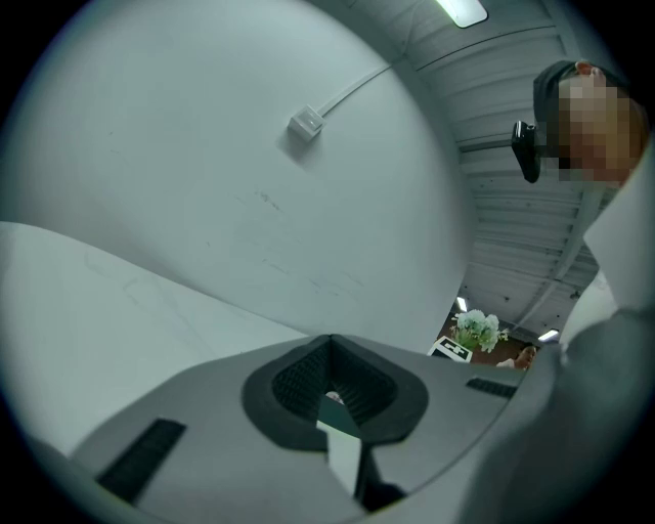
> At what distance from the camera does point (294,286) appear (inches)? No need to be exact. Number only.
19
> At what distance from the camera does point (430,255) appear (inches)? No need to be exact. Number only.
34
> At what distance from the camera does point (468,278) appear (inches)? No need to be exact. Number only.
111
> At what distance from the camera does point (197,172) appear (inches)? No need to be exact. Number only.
11
